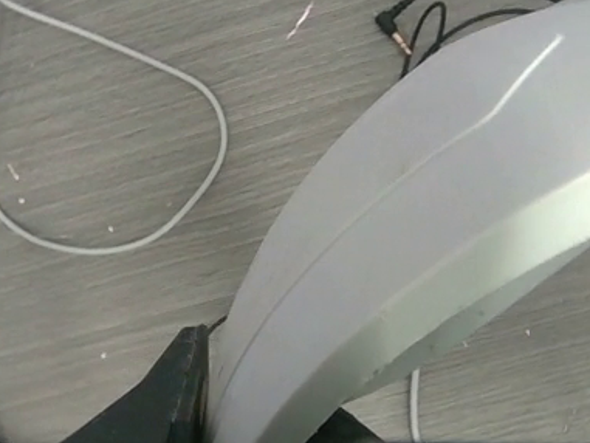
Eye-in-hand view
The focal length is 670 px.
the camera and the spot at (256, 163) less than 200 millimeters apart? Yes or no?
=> No
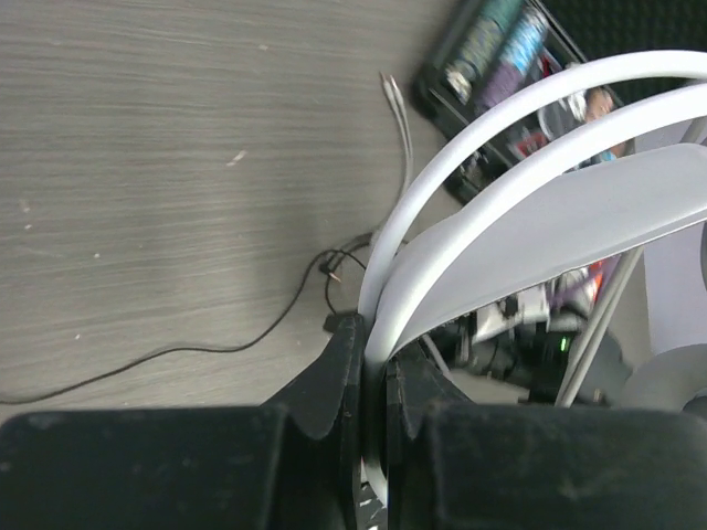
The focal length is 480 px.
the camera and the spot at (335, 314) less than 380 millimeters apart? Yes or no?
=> No
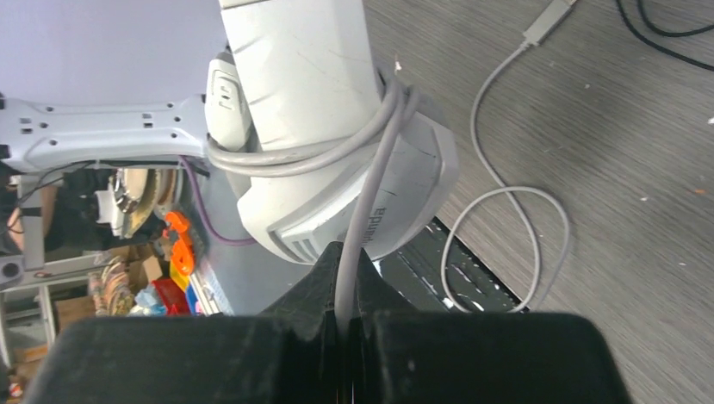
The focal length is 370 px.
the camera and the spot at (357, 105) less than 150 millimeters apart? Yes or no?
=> Yes
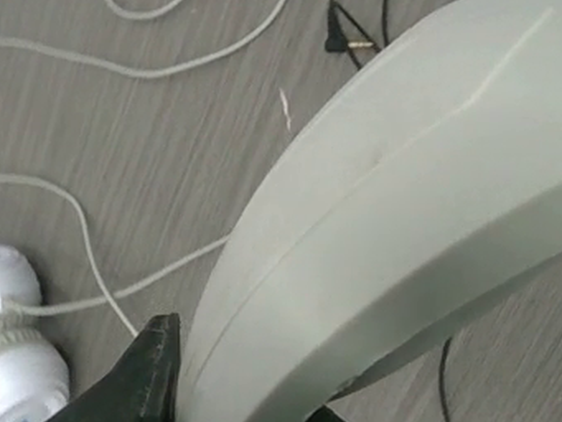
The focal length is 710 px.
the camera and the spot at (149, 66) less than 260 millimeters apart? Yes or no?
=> No
